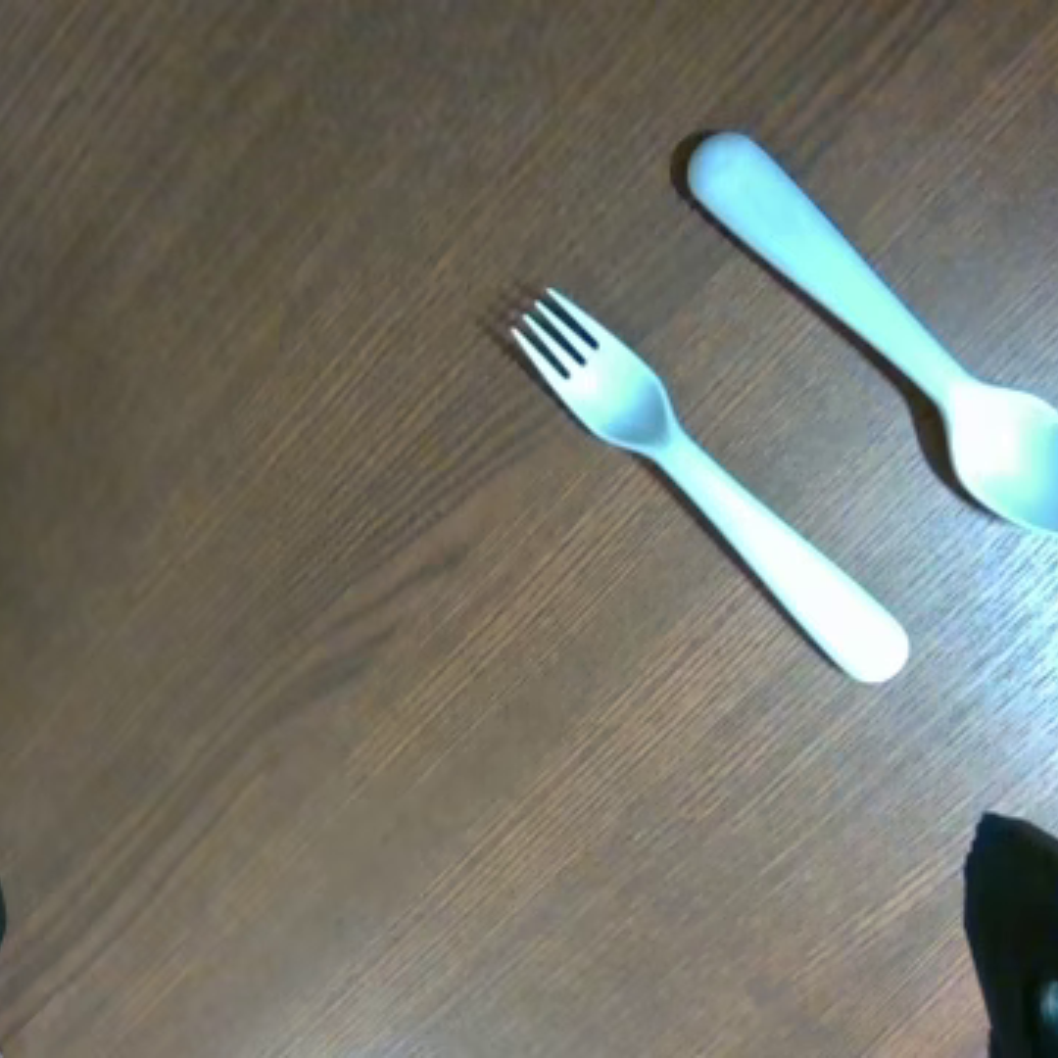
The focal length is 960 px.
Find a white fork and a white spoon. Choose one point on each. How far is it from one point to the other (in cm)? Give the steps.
White fork: pixel (606, 386), depth ~ 29.1 cm
White spoon: pixel (1027, 465), depth ~ 28.3 cm
Gap across the image ~ 12.7 cm
Depth gap = 29.1 - 28.3 = 0.8 cm
Total distance = sqrt(gap across the image**2 + depth gap**2) = sqrt(12.7**2 + 0.8**2) = 12.7 cm
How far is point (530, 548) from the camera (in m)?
0.306
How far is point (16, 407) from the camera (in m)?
0.313
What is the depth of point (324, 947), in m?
0.335
